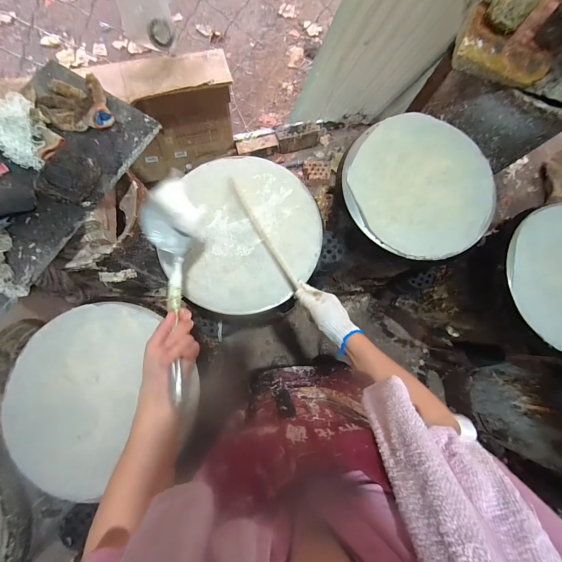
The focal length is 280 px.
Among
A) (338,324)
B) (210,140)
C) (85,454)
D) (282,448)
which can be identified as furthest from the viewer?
(210,140)

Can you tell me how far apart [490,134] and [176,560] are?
1.14 meters

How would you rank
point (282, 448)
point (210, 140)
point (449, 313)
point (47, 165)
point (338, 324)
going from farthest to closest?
point (210, 140) > point (449, 313) > point (47, 165) > point (338, 324) > point (282, 448)

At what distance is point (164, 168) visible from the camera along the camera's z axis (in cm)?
152.8

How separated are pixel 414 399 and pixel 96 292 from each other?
1497 millimetres

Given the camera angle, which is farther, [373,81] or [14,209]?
[373,81]

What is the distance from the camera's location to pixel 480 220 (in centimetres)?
68.1

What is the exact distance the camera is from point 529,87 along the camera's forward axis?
701mm

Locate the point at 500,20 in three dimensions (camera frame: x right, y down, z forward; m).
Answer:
(0.514, -0.610, 0.645)

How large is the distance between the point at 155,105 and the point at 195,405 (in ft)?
4.41

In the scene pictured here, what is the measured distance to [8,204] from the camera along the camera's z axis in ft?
2.02

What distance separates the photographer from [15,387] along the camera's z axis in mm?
578

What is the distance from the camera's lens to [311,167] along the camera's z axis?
59.24 inches

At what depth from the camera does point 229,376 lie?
1.30 meters

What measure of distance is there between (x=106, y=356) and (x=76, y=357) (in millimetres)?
60

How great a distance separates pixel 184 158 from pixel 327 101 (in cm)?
82.6

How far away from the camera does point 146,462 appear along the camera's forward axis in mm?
375

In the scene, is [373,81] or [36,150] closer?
[36,150]

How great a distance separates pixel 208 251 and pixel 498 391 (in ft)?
3.72

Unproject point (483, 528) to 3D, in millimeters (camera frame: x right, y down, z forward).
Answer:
(134, 164, 182)

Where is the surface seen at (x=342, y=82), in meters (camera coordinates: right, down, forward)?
(0.262, -0.846, 1.174)

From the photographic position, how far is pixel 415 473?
23.2cm

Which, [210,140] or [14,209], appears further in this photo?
[210,140]
